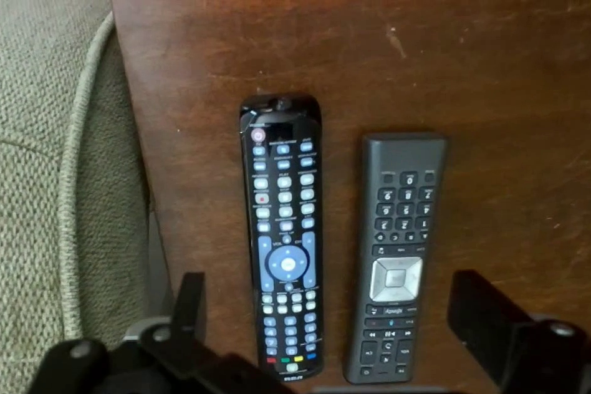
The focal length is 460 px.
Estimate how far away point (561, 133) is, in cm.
30.4
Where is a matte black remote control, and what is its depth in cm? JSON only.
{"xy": [281, 117], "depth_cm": 26.7}
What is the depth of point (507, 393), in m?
0.084
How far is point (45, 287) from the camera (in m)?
0.210
